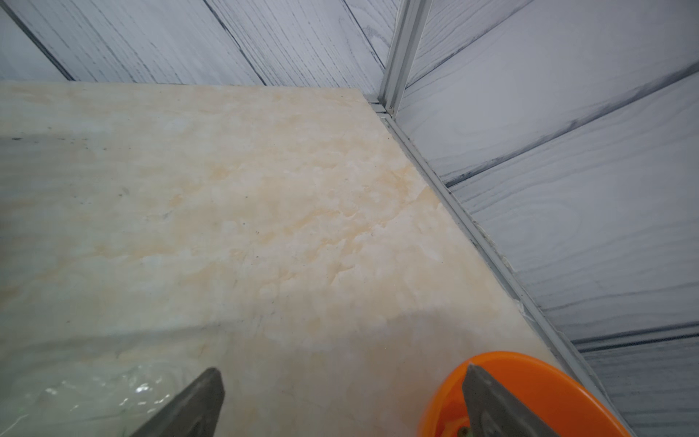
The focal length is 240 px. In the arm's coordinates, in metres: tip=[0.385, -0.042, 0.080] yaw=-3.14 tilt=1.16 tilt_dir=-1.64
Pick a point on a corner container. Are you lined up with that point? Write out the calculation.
Corner container: at (76, 401)
Going straight down, the gripper lands at: (329, 392)
Offset right in the picture ≈ -0.124 m
Offset up in the picture ≈ -0.009 m
Picture right, in the arm's axes = (cos(yaw), sin(yaw)) = (cos(-3.14), sin(-3.14)) = (-1.000, -0.002)
Picture up, in the arm's axes = (-sin(yaw), cos(yaw)) = (0.002, -1.000)
Move = offset right · picture right + offset up · picture up = -0.124 · (-1.000, -0.002) + (-0.009) · (0.002, -1.000) = (0.124, 0.009) m
New position = tip + move = (0.385, -0.042) + (0.124, 0.009) = (0.509, -0.033) m
Distance to move = √(0.124² + 0.009²) = 0.124 m
Lined up (within 0.02 m)? 0.124 ≥ 0.02, so no
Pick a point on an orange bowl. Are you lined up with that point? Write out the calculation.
Orange bowl: at (529, 397)
Going straight down, the gripper lands at: (329, 392)
Offset right in the picture ≈ 0.100 m
Offset up in the picture ≈ -0.002 m
Picture right, in the arm's axes = (cos(yaw), sin(yaw)) = (cos(-3.14), sin(-3.14)) = (-1.000, -0.002)
Picture up, in the arm's axes = (-sin(yaw), cos(yaw)) = (0.002, -1.000)
Move = offset right · picture right + offset up · picture up = 0.100 · (-1.000, -0.002) + (-0.002) · (0.002, -1.000) = (-0.100, 0.002) m
New position = tip + move = (0.385, -0.042) + (-0.100, 0.002) = (0.285, -0.040) m
Distance to move = √((-0.100)² + 0.002²) = 0.100 m
Lined up (within 0.02 m)? 0.100 ≥ 0.02, so no
